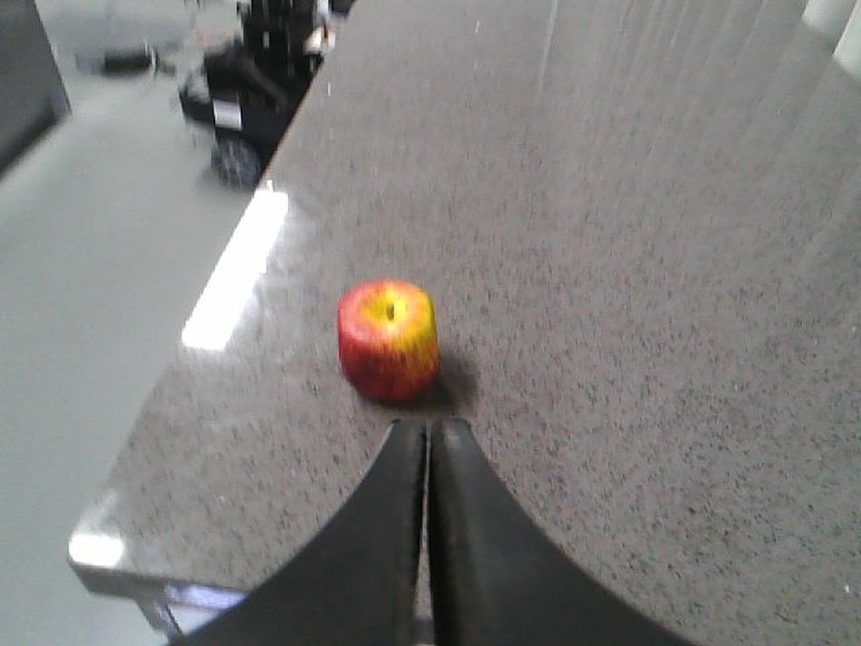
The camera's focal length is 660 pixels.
Prompt: How wide is the apple located at 389,341, for grasping purposes?
A) 2.5 in
B) 5.0 in
C) 1.2 in
D) 10.1 in
Response: A)

Prompt: For this image, determine the depth of the apple located at 389,341.
A) 48.5 in
B) 9.0 in
C) 15.8 in
D) 27.7 in
Response: C)

